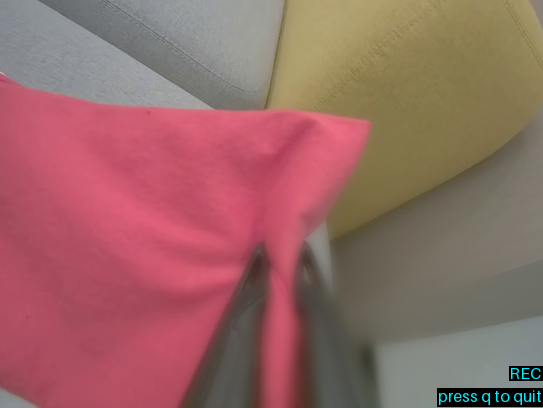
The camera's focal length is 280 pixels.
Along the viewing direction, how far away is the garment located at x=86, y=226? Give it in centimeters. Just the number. 11.4
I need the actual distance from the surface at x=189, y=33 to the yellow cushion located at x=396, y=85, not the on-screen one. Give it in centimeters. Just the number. 32.5
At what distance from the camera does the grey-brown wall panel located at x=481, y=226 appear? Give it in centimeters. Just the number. 41.6
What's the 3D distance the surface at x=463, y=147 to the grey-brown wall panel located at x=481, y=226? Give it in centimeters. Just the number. 12.7
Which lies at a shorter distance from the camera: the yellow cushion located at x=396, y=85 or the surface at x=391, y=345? yellow cushion located at x=396, y=85
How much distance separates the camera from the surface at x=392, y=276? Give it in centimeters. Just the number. 49.7
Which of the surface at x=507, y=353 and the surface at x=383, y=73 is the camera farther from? surface at x=507, y=353
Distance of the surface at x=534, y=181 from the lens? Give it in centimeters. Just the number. 38.6
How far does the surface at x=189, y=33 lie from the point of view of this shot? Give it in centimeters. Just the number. 45.8
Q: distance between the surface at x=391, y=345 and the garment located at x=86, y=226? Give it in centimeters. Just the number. 70.2
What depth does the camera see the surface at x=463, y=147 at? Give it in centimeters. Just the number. 42.7
